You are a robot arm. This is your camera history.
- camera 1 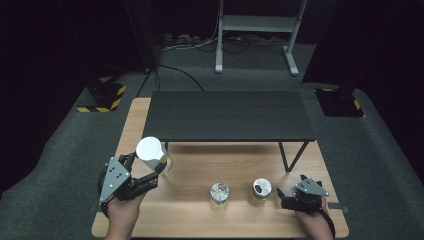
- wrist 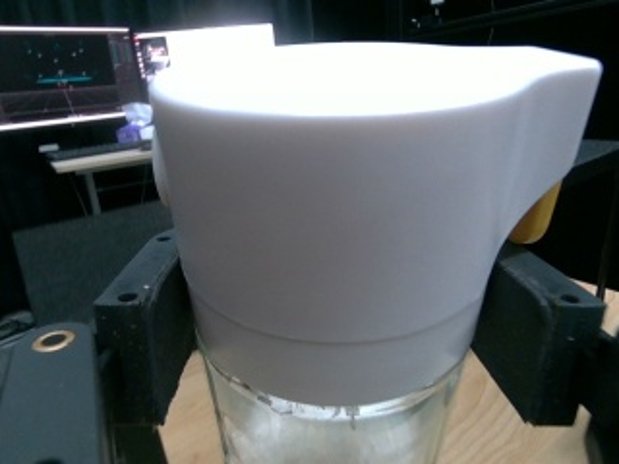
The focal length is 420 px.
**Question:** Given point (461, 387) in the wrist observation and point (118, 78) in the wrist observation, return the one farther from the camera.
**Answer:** point (118, 78) in the wrist observation

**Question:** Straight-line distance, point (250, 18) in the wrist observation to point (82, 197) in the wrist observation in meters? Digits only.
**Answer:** 1.25

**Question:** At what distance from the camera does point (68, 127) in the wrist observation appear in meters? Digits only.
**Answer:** 1.59

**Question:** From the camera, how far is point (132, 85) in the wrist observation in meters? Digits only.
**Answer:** 1.71

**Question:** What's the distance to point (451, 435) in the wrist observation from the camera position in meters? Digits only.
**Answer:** 0.37

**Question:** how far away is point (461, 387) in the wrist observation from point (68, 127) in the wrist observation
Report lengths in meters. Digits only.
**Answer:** 1.70

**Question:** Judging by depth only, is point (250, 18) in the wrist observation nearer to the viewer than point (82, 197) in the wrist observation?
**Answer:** No

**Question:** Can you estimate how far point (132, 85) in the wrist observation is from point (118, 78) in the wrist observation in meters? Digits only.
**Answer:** 0.06

